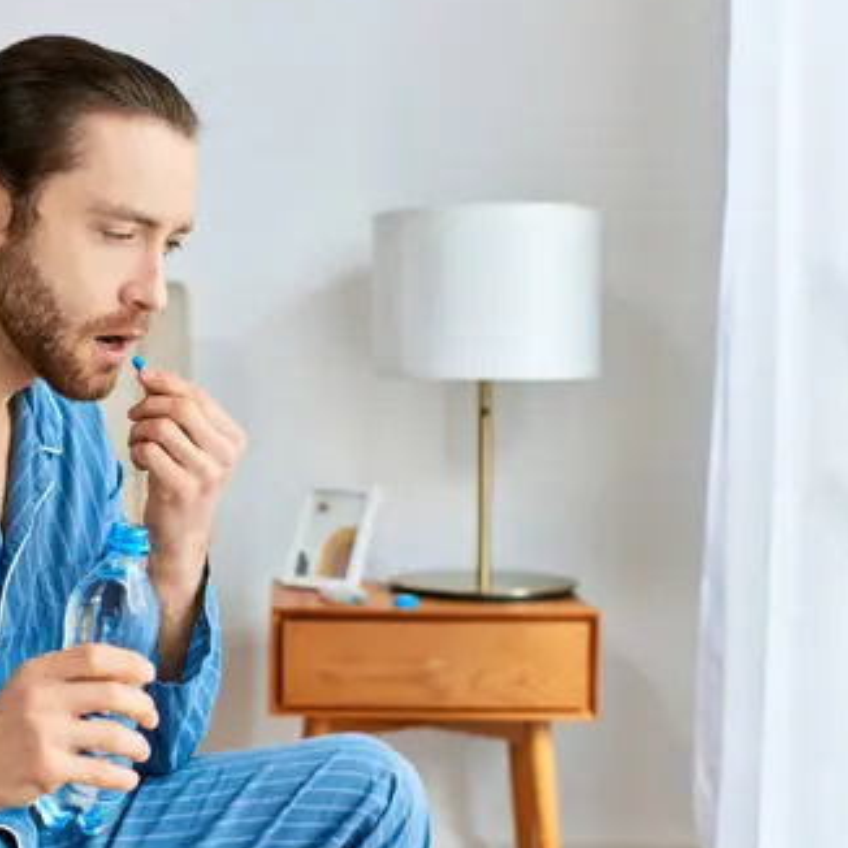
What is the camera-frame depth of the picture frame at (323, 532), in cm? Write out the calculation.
Edge pixels: (339, 488), (317, 588)
Physical span across the view ≈ 16.7 cm
Span in the image = √((339 − 317)² + (588 − 488)²) = 102 px
Focal length ≈ 1870 px
Depth = focal length × physical span ÷ span in the image = 1870 × 16.7 ÷ 102 = 306.2 cm
